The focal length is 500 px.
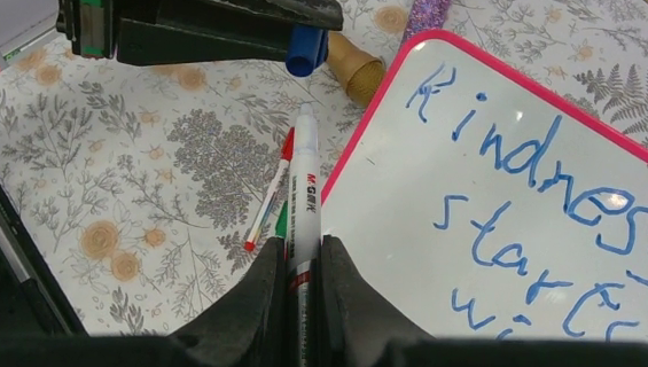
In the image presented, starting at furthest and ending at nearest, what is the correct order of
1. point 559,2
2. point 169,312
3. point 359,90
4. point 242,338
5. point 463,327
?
point 559,2, point 359,90, point 169,312, point 463,327, point 242,338

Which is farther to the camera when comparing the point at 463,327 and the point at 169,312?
the point at 169,312

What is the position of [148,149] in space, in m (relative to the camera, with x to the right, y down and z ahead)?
(-0.189, -0.036, 0.526)

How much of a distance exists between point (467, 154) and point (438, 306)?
113 millimetres

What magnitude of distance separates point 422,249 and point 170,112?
33.2cm

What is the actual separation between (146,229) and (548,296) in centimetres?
36.7

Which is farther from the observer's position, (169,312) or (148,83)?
(148,83)

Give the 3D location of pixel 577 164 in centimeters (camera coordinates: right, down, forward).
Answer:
(14.5, -1.1, 28.8)

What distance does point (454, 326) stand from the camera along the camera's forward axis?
0.353 meters

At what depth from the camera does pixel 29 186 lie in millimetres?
512

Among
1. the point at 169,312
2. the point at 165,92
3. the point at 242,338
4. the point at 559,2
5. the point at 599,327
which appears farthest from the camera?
the point at 559,2

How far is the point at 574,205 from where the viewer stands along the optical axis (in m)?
0.294

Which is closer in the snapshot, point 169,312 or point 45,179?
point 169,312

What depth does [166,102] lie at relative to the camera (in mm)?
549

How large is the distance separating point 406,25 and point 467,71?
0.271 m

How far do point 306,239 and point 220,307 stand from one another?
0.048 m

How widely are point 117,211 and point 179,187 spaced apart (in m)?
0.067

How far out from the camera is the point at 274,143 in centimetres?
52.7

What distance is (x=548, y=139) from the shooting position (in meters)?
0.292

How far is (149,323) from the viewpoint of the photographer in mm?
456

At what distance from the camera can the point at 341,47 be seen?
527 millimetres

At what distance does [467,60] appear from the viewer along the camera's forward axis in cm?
30.3

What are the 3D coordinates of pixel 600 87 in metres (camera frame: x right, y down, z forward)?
(0.300, -0.104, 0.548)
